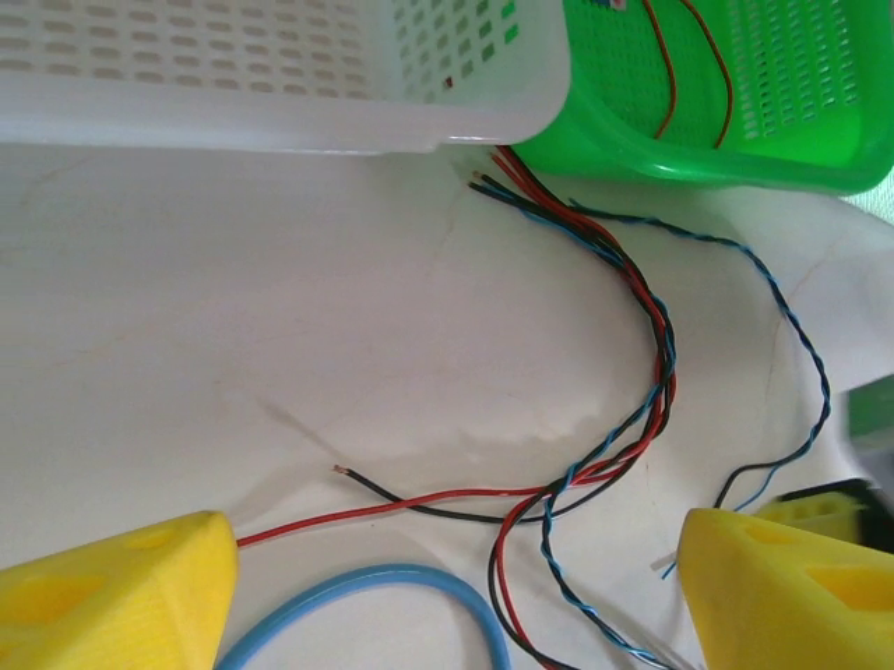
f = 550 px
Input: Using clock directions with 12 straight ahead, is the white basket at column 268, row 76 nearer 9 o'clock or 3 o'clock for someone behind the camera facing the same way? Return JSON.
Output: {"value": "9 o'clock"}
Input: Which side should I shove the white basket at column 268, row 76 from, right or left, so it slides out of the frame across the more distant side edge? Return JSON.
Output: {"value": "left"}
